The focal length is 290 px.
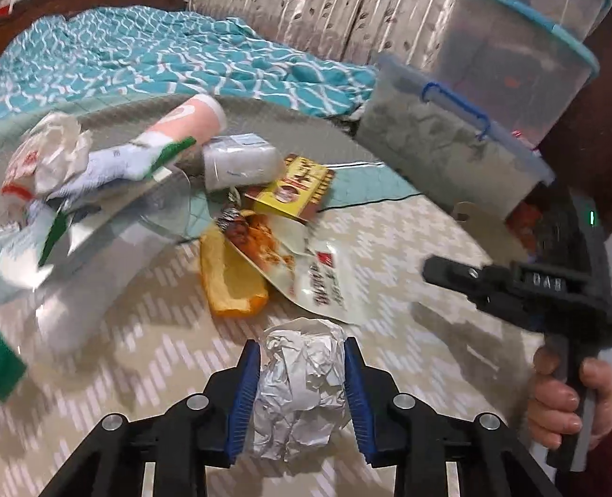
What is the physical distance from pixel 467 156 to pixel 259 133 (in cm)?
40.4

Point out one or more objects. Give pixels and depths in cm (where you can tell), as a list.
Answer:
- printed snack pouch [304,264]: 21.0 cm
- pink paper cup [188,120]: 18.0 cm
- teal patterned blanket [144,62]
- patterned bedspread [356,253]: 26.3 cm
- crumpled white paper ball [296,386]: 10.1 cm
- yellow box [292,189]: 26.1 cm

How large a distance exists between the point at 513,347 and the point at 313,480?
0.859 ft

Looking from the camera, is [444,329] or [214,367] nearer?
[214,367]

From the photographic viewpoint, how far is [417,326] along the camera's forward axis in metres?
0.22

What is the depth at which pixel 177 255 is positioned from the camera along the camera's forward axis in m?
0.20

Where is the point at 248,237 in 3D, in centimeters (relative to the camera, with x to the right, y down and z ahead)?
(-3.4, -0.7, 17.1)

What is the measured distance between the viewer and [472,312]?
261 mm

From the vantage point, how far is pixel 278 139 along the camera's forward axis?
1.326 ft

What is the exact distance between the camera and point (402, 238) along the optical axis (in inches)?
12.13

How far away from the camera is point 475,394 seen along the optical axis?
188 mm

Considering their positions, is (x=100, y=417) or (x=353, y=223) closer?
(x=100, y=417)

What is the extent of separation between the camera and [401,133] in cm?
58.3

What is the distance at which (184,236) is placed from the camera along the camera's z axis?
0.21m

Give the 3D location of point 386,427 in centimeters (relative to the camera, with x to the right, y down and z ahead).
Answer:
(2.2, 4.8, 6.5)

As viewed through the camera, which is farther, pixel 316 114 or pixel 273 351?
pixel 316 114

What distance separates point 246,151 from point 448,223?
0.29m

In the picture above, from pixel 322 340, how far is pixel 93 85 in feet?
2.63
